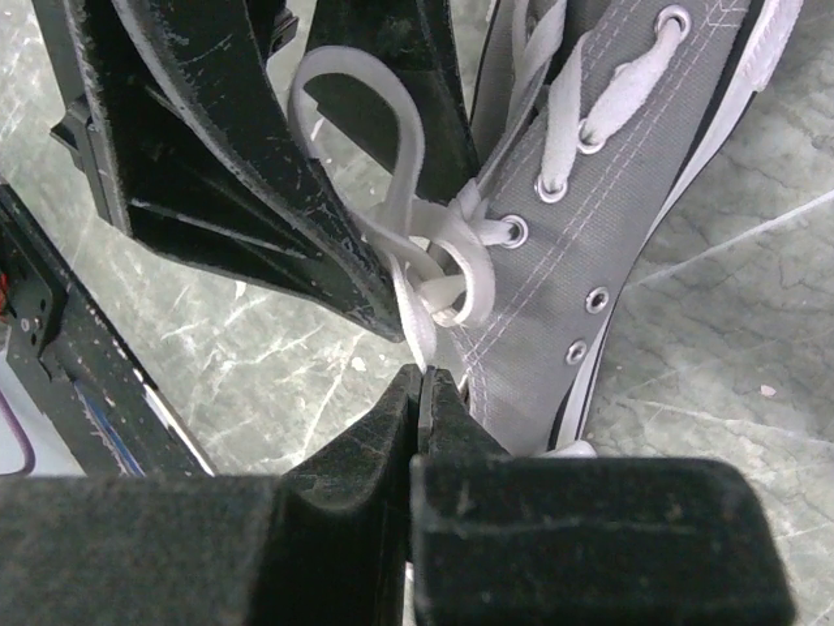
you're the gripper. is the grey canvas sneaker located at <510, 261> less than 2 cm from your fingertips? No
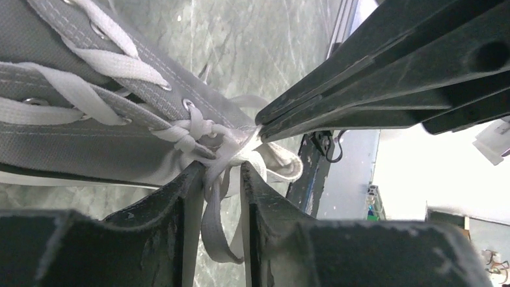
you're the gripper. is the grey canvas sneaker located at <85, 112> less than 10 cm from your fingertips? Yes
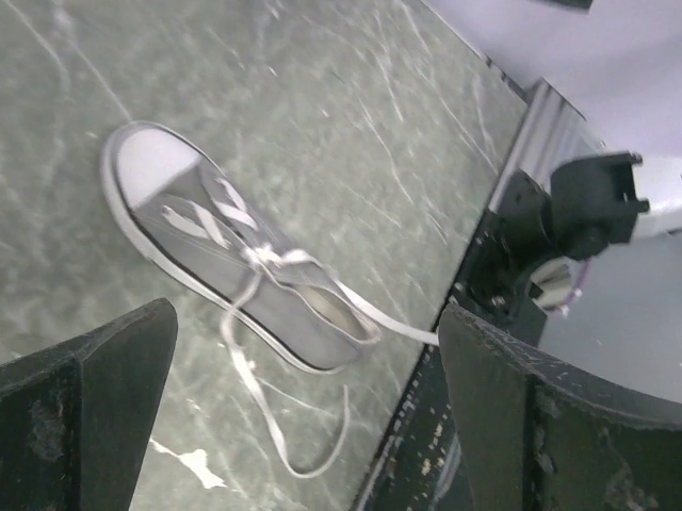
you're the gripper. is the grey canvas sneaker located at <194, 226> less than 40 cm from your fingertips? Yes
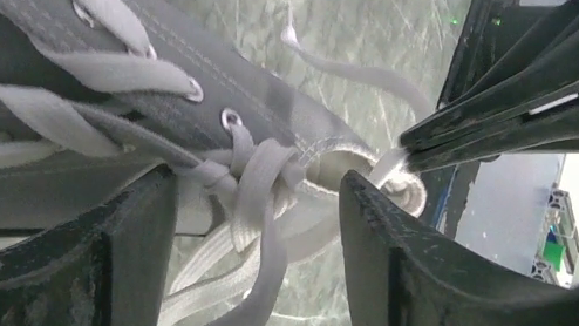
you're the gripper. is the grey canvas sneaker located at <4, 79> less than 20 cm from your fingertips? Yes
